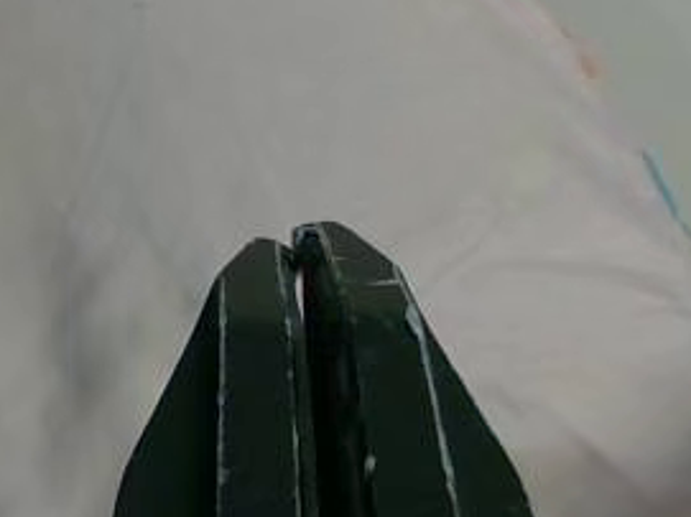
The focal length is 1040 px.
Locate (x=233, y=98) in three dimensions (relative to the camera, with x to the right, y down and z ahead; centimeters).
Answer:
(-3.2, -4.6, 28.9)

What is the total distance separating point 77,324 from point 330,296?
18.3 cm

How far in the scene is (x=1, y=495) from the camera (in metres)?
0.248

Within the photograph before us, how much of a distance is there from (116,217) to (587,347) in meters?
0.131

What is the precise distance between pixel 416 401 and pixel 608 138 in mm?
260

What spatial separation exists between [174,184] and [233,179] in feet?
0.052

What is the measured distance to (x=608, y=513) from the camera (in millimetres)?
284

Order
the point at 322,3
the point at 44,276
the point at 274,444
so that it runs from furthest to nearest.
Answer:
the point at 322,3 > the point at 44,276 > the point at 274,444

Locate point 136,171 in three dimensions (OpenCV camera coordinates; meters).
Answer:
(-0.057, -0.024, 0.273)

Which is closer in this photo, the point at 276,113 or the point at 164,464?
the point at 164,464

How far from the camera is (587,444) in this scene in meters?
0.284

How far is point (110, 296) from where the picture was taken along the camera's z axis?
0.850 feet

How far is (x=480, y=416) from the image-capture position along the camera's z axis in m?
0.078

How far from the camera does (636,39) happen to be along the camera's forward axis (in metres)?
0.450

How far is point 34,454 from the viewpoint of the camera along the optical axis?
250mm

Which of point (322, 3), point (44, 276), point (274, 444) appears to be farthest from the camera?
point (322, 3)

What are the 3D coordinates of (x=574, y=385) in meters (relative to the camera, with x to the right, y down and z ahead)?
(0.060, 0.033, 0.285)

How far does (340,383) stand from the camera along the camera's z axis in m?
0.080

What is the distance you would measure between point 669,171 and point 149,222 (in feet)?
0.788

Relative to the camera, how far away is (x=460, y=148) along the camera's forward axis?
0.300 meters

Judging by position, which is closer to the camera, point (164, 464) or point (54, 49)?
point (164, 464)

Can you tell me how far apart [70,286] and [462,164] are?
116 mm
